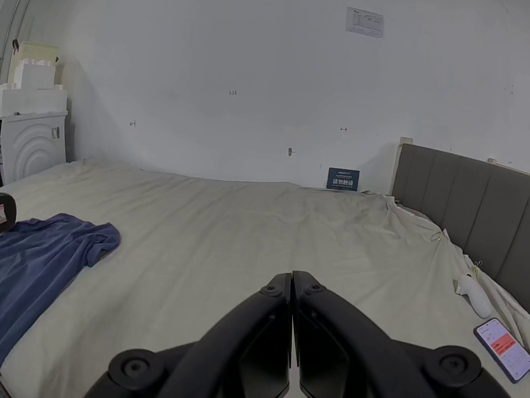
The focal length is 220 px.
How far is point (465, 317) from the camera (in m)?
0.322
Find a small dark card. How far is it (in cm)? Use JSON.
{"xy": [339, 179], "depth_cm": 122.3}
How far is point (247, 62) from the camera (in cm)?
106.2
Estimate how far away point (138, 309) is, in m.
0.282
